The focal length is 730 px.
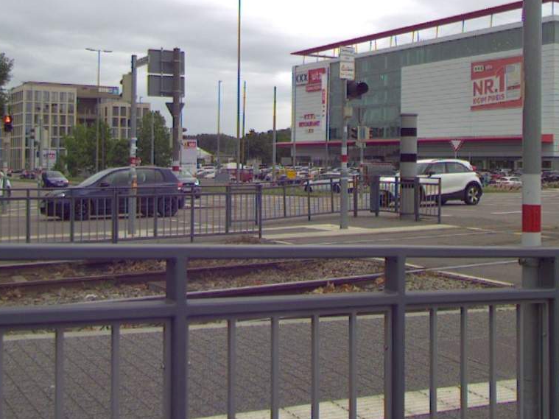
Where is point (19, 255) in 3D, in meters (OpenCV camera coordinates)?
(-3.77, 0.64, 10.34)

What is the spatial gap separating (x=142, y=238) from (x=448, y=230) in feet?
18.6

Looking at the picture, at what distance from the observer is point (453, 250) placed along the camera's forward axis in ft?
36.3

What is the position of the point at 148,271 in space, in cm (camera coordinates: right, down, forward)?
(-171, 77, 940)

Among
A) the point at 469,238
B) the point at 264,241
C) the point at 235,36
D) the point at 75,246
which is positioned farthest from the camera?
the point at 235,36

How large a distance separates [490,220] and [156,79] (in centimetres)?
1732

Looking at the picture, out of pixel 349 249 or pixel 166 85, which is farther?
pixel 166 85

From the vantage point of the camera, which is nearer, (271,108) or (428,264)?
(428,264)

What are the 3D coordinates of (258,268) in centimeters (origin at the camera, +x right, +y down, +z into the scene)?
(-30, 77, 1012)

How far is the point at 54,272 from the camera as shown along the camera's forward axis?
9.56m

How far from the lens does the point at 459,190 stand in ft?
87.6

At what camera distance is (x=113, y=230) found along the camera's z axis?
13811mm

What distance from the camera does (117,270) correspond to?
30.0 feet

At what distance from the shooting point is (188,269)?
9.60m

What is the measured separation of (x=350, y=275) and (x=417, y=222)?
649 cm

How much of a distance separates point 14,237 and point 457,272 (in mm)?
7800

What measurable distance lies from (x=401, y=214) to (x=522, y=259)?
717 cm

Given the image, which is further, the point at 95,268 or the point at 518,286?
the point at 95,268

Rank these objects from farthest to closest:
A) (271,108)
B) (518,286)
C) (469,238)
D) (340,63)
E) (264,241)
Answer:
(271,108), (340,63), (469,238), (264,241), (518,286)

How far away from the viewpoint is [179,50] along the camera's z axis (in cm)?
2983

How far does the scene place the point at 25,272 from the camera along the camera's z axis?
9.63 m

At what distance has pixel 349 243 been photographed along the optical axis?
11874 millimetres

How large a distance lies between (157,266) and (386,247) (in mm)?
3873
